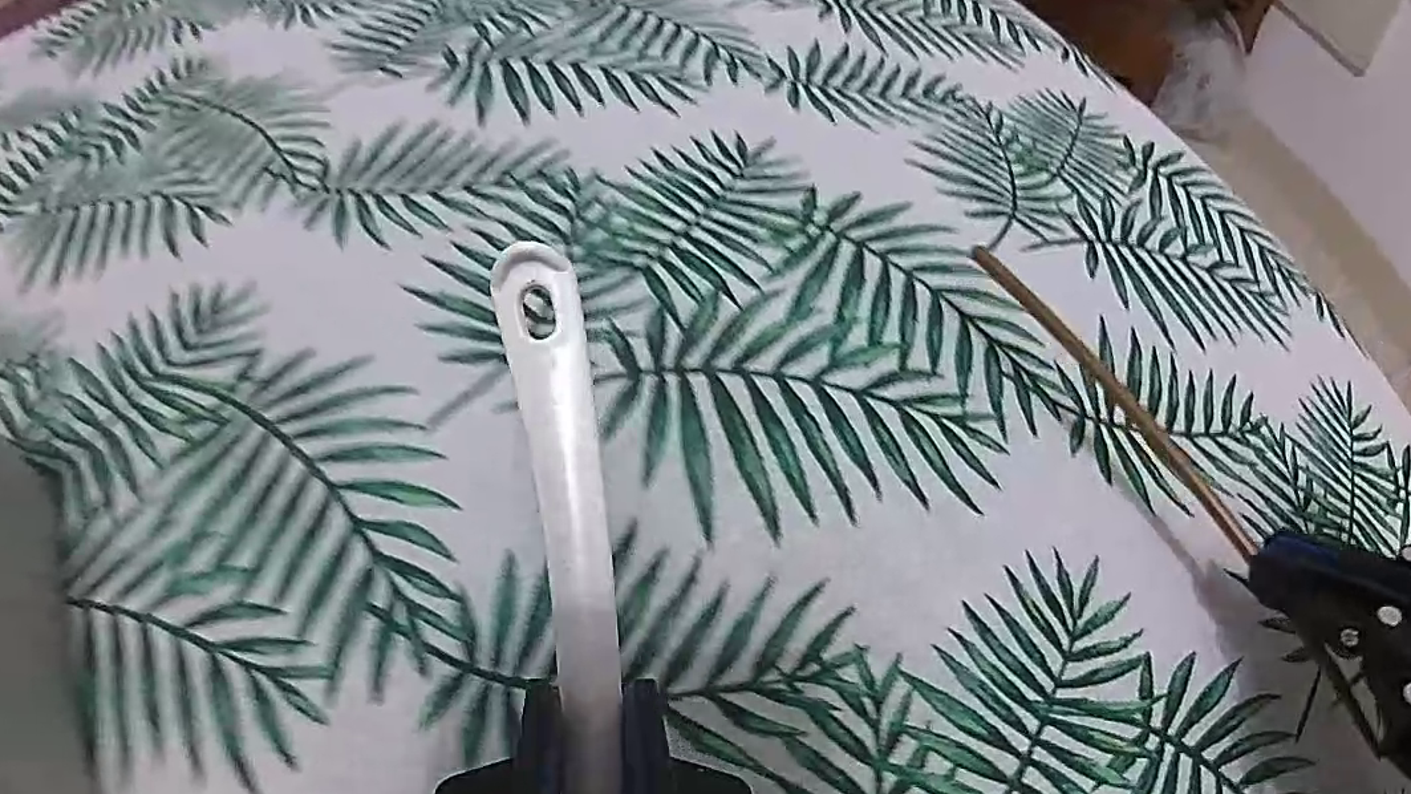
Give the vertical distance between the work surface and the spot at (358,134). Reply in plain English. Its height is 0 mm.
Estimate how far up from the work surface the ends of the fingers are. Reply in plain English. I'd estimate 64 mm.
